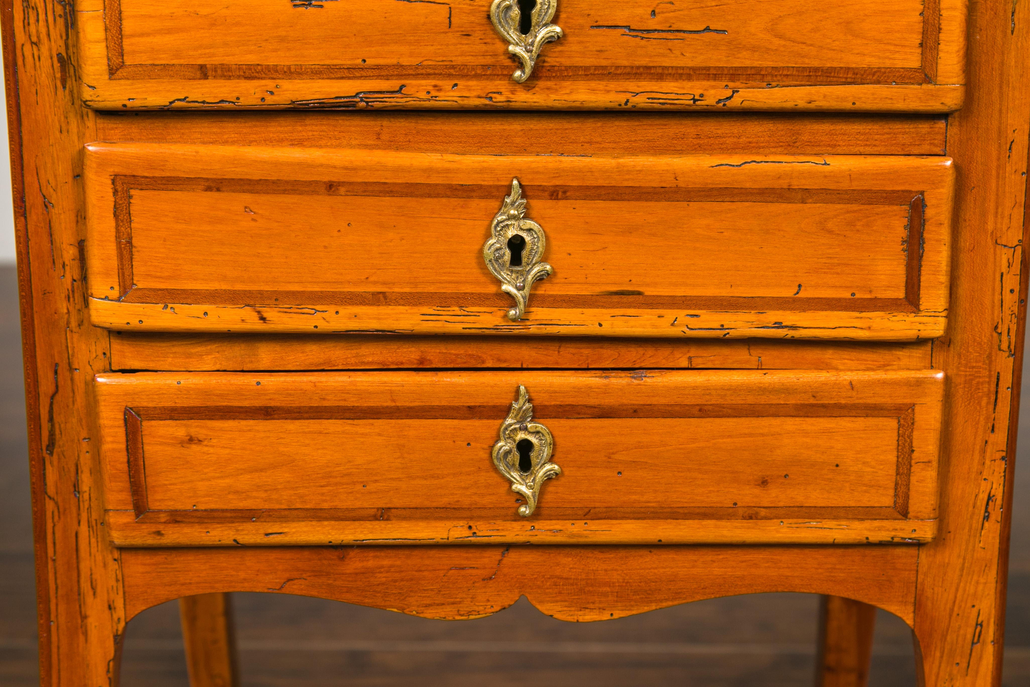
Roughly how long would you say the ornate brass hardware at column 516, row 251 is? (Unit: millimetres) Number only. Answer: 60
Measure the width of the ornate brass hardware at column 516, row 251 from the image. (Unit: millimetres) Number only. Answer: 27
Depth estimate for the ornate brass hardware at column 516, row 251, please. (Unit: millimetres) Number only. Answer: 580
